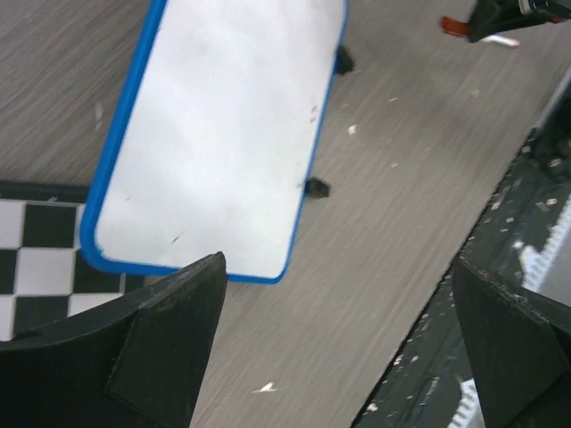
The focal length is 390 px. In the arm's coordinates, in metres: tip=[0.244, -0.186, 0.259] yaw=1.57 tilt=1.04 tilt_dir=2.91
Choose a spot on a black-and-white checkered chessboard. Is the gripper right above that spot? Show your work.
Black-and-white checkered chessboard: pixel (33, 283)
Spot straight below the gripper: (260, 263)
Gap right in the image ≈ -0.166 m
Gap up in the image ≈ -0.015 m
Image right, in the arm's axes = (cos(yaw), sin(yaw)) = (cos(1.57), sin(1.57)) = (0.001, 1.000)
Image up, in the arm's axes = (-sin(yaw), cos(yaw)) = (-1.000, 0.001)
Move = gap right × image right + gap up × image up = -0.166 × (0.001, 1.000) + (-0.015) × (-1.000, 0.001) = (0.015, -0.166) m
New position = tip + move = (0.244, -0.186) + (0.015, -0.166) = (0.259, -0.352) m
Length of the move = √(0.015² + (-0.166)²) = 0.167 m
Lined up (within 0.02 m)? 0.167 ≥ 0.02, so no
